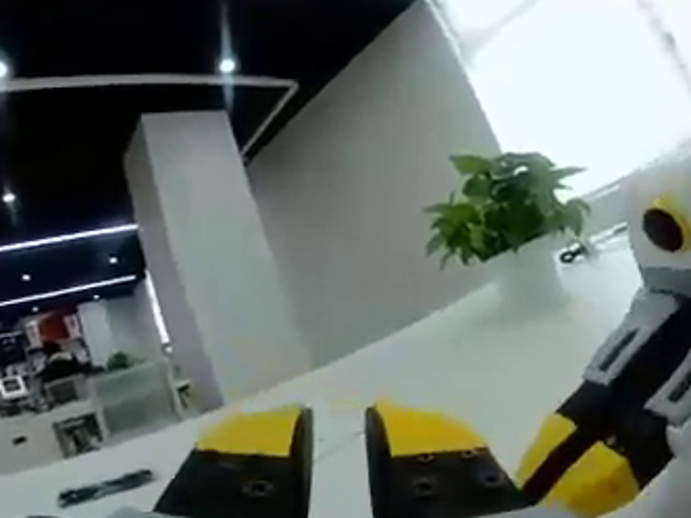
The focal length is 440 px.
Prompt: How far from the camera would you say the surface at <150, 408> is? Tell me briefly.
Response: 1737 mm.

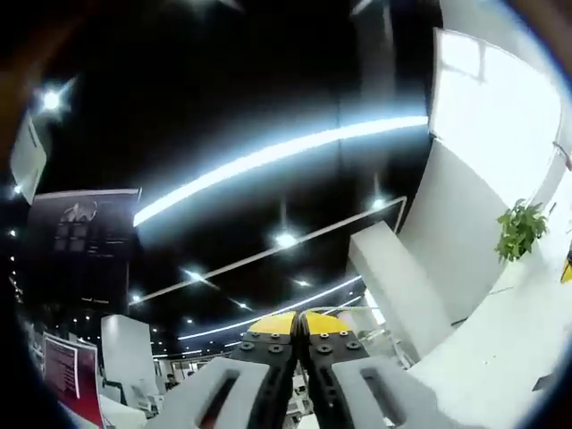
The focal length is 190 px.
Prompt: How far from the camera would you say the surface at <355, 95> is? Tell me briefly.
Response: 1447 mm.

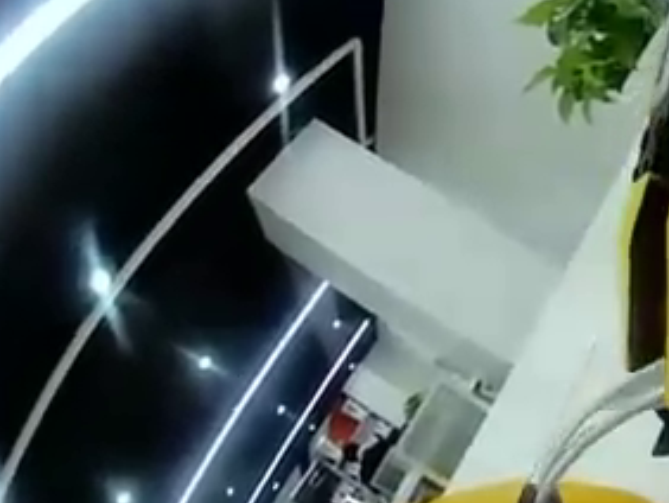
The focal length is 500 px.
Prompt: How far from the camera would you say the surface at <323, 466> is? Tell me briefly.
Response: 4210 mm.

